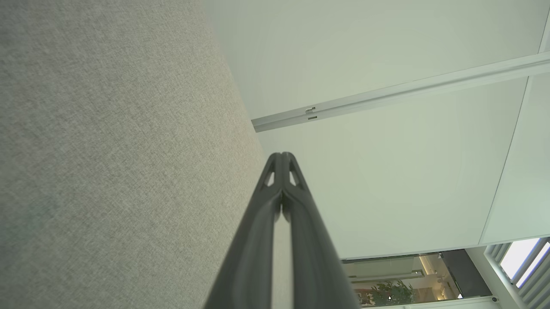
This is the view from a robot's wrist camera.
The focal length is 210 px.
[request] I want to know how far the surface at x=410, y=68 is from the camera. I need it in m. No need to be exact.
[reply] 0.68 m
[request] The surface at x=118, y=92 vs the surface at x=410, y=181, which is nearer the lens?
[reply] The surface at x=118, y=92
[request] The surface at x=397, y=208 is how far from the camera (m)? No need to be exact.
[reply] 1.02 m
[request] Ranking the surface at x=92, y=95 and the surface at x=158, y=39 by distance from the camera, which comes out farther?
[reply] The surface at x=158, y=39
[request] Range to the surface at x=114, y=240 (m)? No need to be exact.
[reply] 0.15 m
